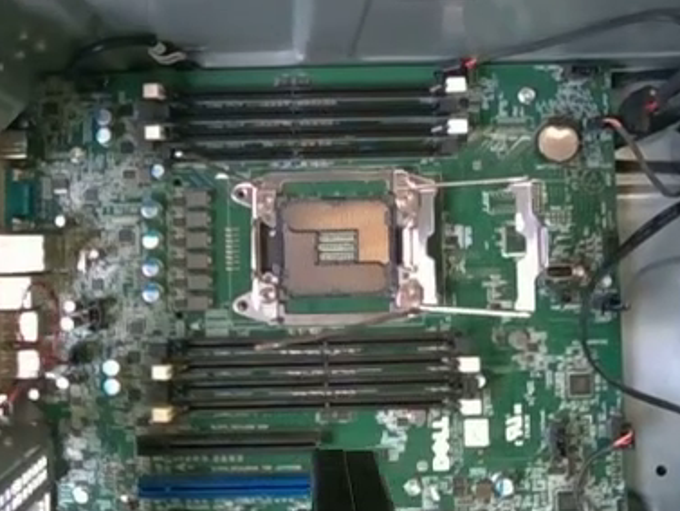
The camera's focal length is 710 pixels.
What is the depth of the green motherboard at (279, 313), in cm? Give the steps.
Physical size ≈ 26.5 cm
Edge pixels: (44, 326), (573, 298)
Size in the image = √((573 − 44)² + (326 − 298)²) = 530 px
Distance = focal length × physical size ÷ size in the image = 710 × 26.5 ÷ 530 = 35.5 cm
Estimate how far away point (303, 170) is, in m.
0.360
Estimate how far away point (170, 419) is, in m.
0.340
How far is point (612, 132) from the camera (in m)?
0.360
